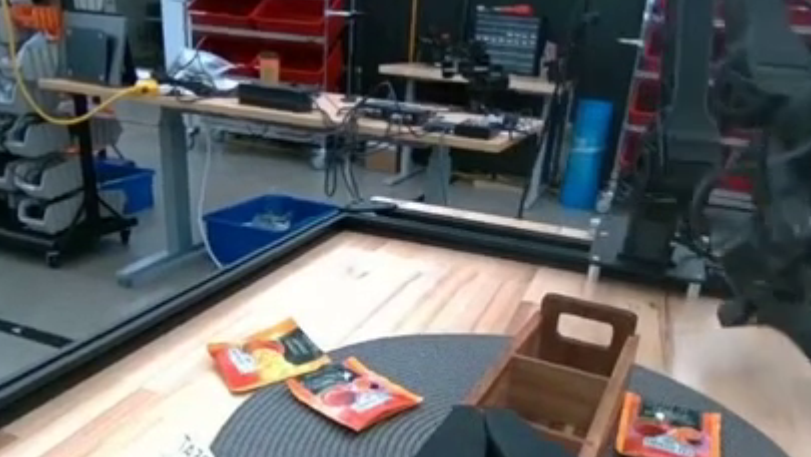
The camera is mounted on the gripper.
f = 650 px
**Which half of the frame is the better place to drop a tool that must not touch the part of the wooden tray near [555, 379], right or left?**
left

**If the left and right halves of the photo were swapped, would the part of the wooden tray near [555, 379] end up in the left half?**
yes

